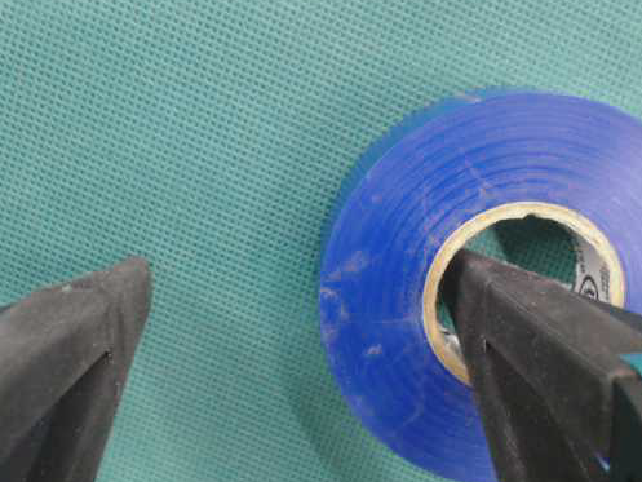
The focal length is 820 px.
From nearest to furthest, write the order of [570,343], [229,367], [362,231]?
[570,343] → [362,231] → [229,367]

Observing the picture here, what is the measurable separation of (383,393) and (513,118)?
5.5 centimetres

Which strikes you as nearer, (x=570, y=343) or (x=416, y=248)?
(x=570, y=343)

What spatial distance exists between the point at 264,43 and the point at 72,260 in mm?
58

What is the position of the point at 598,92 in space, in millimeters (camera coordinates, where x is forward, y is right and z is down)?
(162, 54, -29)

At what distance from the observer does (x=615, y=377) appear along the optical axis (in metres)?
0.10

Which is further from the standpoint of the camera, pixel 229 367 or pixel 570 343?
pixel 229 367

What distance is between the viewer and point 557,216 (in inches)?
5.79

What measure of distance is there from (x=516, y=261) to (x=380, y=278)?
0.04 meters

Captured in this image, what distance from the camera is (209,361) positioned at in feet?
0.56

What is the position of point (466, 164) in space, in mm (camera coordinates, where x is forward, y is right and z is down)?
(145, 25, -13)

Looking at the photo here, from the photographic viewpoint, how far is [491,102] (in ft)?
0.47

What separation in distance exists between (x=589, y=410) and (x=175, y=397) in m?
0.10

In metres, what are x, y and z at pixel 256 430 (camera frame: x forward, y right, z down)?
(0.176, -0.014, 0.041)

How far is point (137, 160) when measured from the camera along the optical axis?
16.3 centimetres

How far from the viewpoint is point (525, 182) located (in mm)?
145

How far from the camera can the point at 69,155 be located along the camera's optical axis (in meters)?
0.16

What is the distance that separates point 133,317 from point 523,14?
0.09 meters

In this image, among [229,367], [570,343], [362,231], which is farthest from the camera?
[229,367]

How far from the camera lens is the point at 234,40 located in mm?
157

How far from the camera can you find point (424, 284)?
14.9cm
